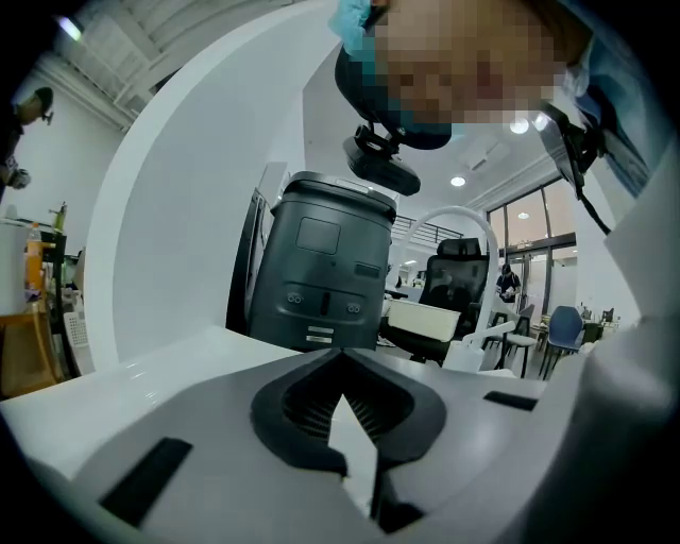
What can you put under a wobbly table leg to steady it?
A folded piece of card
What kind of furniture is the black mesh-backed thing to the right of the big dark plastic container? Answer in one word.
Chair
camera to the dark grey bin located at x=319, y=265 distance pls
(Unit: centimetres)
58.4
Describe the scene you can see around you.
You are in a bright indoor space with white walls, ceiling lights and tall windows on the right. A large dark plastic container stands behind a pale surface, with office-style seating and tables further back. A person whose face is pixelated leans in from the top, and other people are visible in the background.
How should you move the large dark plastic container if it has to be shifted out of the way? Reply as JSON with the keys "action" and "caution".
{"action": "push or tilt it slowly from a firm edge rather than trying to lift it", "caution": "keep it upright and check that no people are in the way"}
